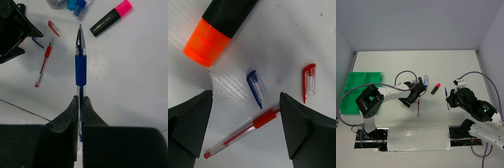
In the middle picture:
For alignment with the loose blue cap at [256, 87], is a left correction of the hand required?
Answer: no
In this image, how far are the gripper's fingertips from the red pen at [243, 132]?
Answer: 6.3 centimetres
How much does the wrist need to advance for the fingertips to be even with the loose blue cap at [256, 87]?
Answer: 1.2 centimetres
